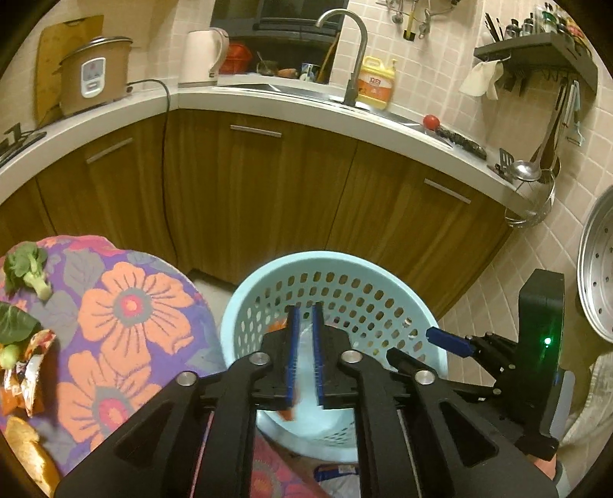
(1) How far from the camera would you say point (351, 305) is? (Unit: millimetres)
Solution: 379 millimeters.
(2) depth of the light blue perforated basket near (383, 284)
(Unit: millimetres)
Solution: 334 millimeters.
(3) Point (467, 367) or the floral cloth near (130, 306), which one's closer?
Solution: The floral cloth near (130, 306).
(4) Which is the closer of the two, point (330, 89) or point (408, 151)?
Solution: Point (408, 151).
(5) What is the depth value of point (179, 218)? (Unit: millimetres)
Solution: 745 millimeters.
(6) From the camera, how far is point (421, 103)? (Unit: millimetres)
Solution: 792 millimeters.
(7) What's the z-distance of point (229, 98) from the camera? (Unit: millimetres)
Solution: 469 millimeters.
